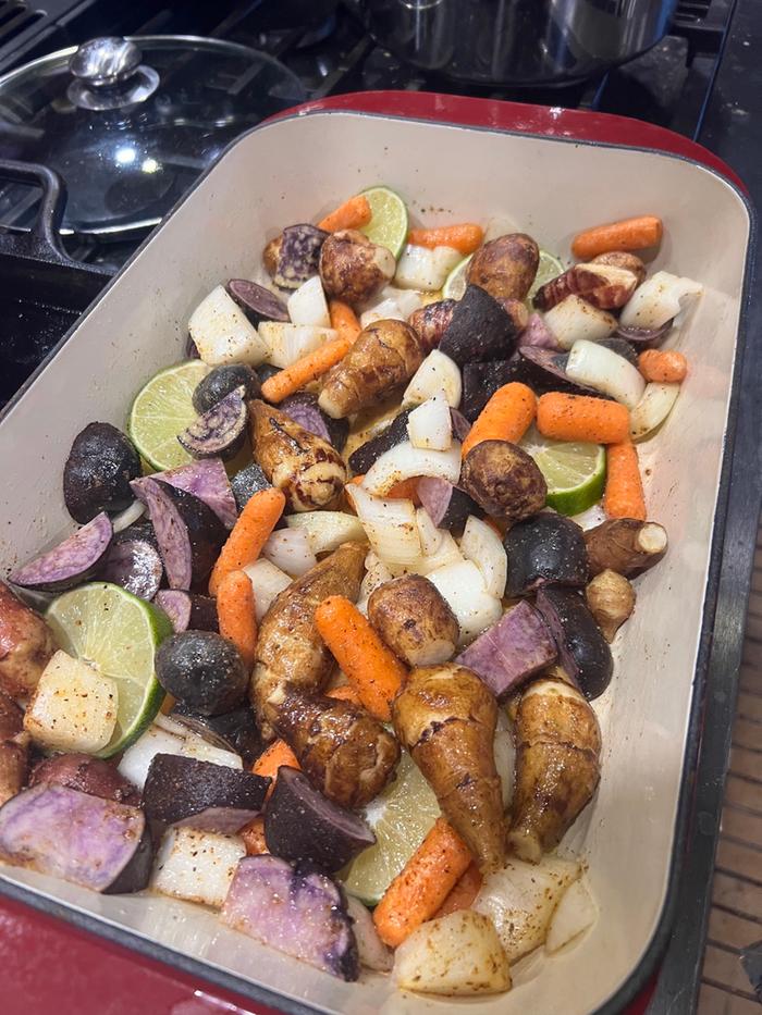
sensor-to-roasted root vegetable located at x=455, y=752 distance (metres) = 0.37
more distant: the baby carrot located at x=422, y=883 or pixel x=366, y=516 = pixel x=366, y=516
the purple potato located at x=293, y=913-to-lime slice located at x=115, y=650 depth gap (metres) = 0.07
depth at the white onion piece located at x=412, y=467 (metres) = 0.47
